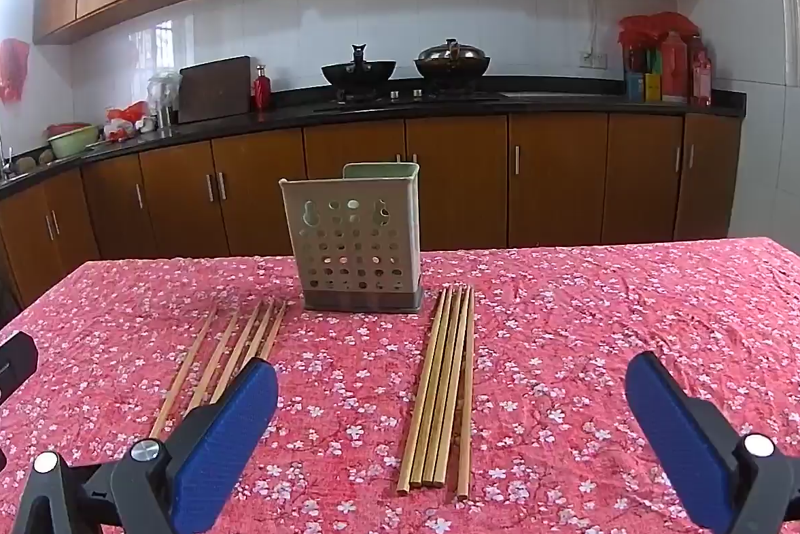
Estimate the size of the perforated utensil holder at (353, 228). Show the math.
Physical span ≈ 15.0 cm
Opposite edges: (348, 165), (353, 311)
Span in pixels = √((353 - 348)² + (311 - 165)²) = 146 px
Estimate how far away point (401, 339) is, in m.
0.37
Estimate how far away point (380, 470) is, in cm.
23.3
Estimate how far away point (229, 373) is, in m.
0.31
